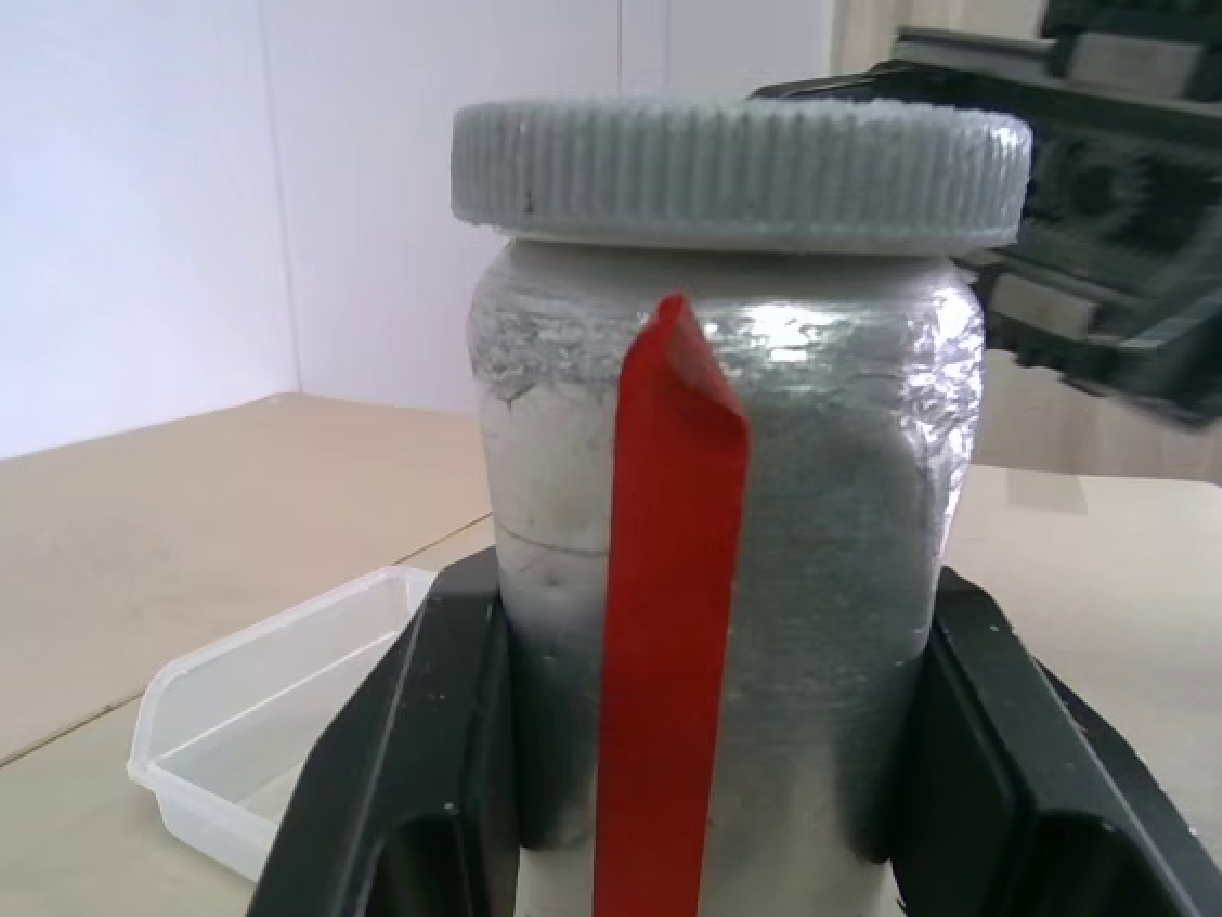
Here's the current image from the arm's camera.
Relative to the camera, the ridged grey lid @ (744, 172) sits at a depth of 5.7 centimeters.
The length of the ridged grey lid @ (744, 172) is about 4.4 centimeters.
